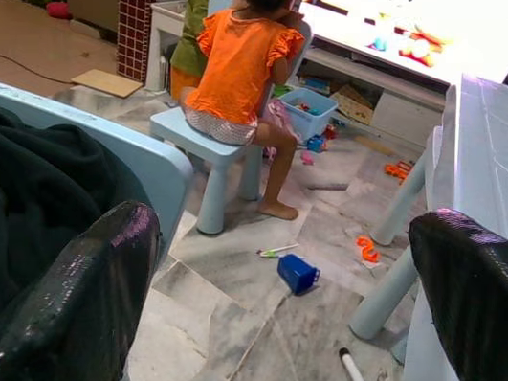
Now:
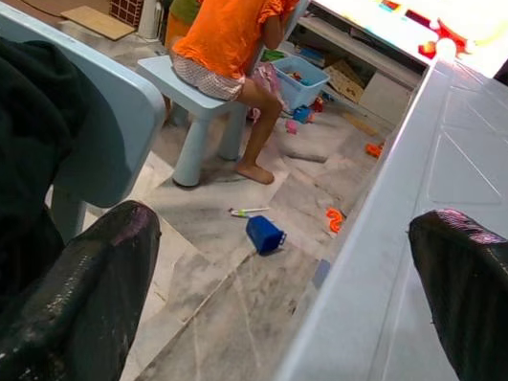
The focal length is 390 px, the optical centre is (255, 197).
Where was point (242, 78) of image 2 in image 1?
[255, 122]
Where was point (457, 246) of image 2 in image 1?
on the gripper
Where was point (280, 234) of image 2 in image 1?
[314, 270]
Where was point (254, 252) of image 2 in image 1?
[288, 293]
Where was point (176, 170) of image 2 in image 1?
[199, 219]
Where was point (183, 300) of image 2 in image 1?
[223, 354]
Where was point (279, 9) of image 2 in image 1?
[286, 50]
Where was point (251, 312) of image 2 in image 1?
[295, 359]
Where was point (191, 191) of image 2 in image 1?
[217, 238]
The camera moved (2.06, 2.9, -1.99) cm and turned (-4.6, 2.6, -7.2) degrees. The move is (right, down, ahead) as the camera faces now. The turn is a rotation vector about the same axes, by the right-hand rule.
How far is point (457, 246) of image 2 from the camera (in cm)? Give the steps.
Match in image 1: it moves with the camera, so can't triangulate
Estimated depth ≈ 8.1 cm
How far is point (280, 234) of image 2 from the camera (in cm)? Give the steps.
Match in image 1: (314, 270)
Lens distortion: small
Without the rotation = (314, 270) rotated by (4.6, -2.6, 7.2) degrees = (288, 243)
Parallax in y = 243 − 234 = 9 px, too small to triangulate
Estimated depth ≈ 115.4 cm
